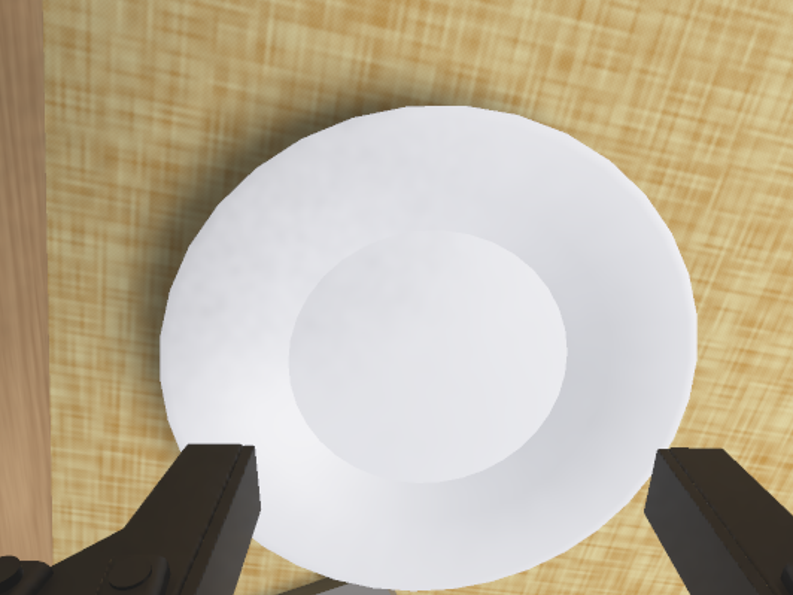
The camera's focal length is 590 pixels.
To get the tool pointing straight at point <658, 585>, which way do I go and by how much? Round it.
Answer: right: 10 centimetres, down: 14 centimetres
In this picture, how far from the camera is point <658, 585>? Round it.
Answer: 25 centimetres
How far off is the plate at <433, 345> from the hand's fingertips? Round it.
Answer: 10 centimetres
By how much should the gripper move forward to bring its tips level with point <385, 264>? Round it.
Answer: 10 centimetres
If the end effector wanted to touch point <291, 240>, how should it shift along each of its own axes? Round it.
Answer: left: 4 centimetres, up: 2 centimetres, forward: 9 centimetres
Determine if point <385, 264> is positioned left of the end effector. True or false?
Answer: true
